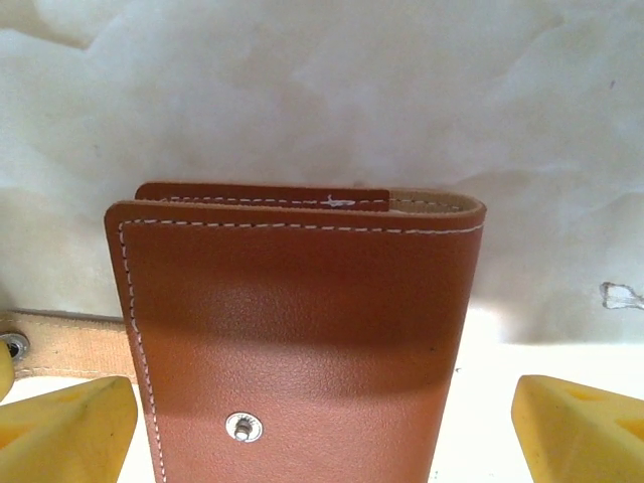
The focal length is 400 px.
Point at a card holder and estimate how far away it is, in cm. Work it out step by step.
Pixel: (302, 322)
Endpoints: (127, 332), (461, 332)
Size in the image = 461 − 127 = 334 px
Physical size ≈ 7.1 cm
Distance = focal length × physical size / size in the image = 400 × 7.1 / 334 = 8.5 cm
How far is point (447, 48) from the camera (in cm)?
7.8
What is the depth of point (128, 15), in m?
0.078
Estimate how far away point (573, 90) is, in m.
0.080
